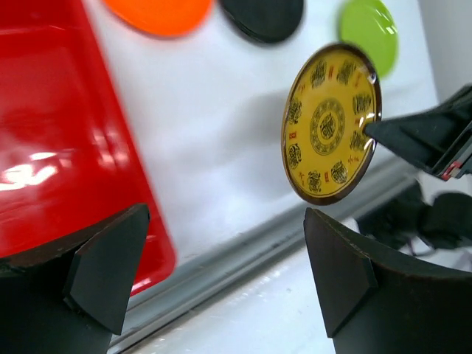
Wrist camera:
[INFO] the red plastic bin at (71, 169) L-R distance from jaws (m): left by 0.168
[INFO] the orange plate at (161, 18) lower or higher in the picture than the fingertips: higher
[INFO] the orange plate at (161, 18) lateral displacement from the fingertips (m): left by 0.087
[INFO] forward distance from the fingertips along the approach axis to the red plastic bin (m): 0.116
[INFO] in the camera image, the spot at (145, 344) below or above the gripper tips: below
